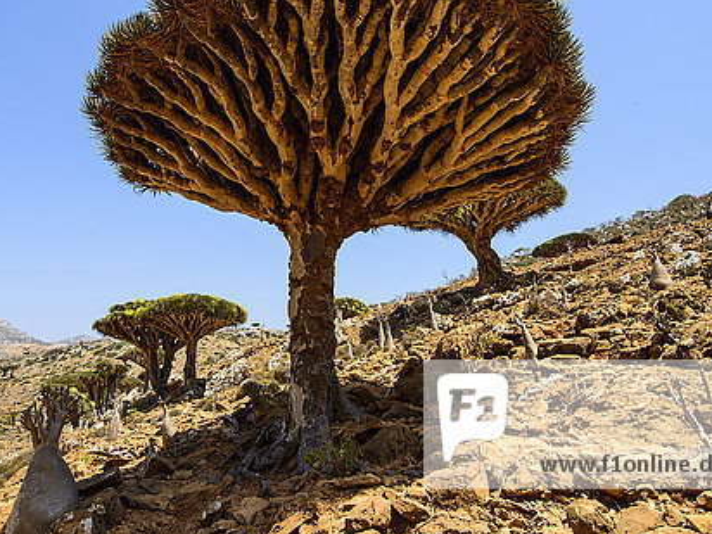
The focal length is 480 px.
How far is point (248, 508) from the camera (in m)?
4.22
